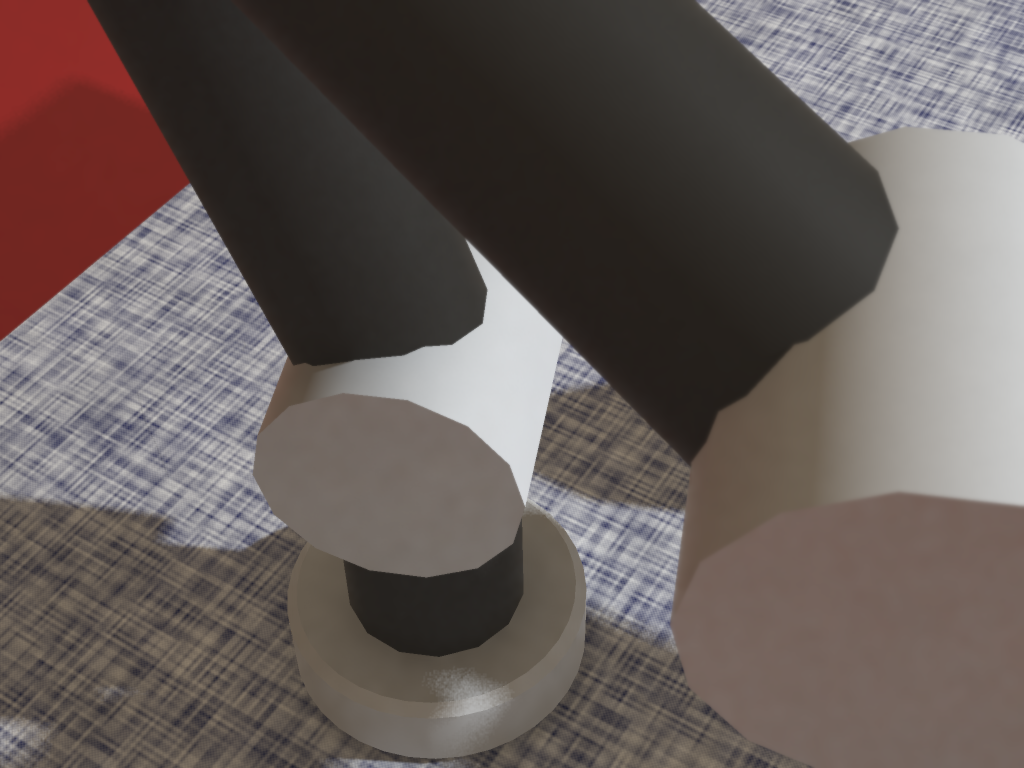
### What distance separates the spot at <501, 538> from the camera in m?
0.513 m

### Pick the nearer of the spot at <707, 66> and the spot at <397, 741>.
the spot at <707, 66>

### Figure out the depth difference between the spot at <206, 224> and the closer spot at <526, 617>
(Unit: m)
0.212 m

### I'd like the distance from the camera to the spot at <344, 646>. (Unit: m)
0.596 m

